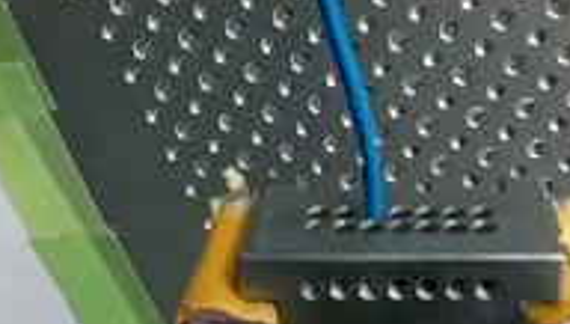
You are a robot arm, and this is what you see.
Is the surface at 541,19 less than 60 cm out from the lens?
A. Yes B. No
A
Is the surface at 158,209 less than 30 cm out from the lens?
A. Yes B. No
B
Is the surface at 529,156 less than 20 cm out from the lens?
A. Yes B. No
B
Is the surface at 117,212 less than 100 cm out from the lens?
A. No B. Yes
B
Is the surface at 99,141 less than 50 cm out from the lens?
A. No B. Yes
B
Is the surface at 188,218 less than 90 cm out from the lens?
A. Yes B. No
A
